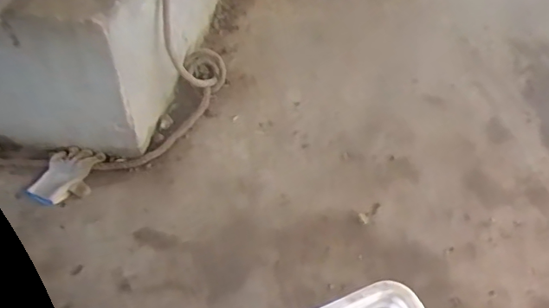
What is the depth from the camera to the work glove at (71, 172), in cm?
117.5
